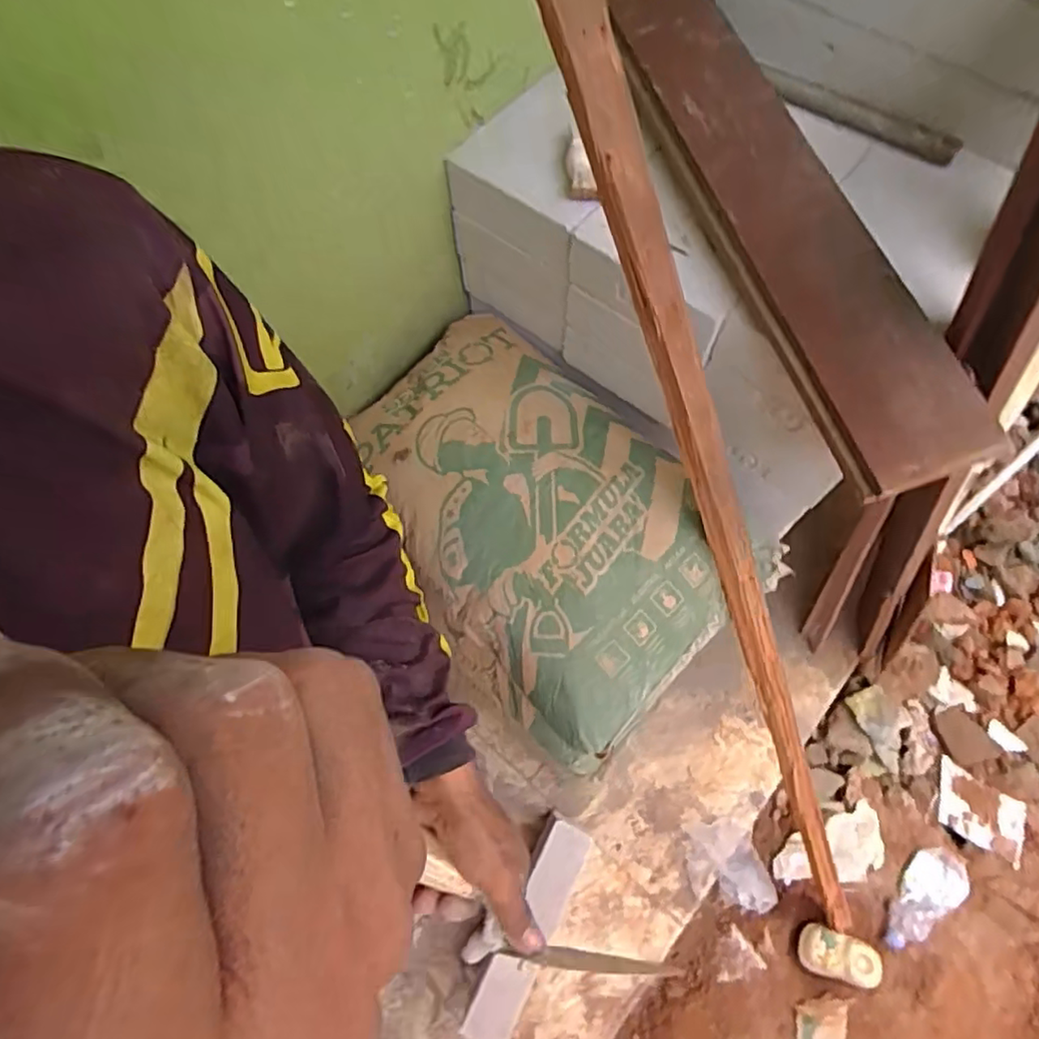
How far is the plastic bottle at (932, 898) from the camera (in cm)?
123.1
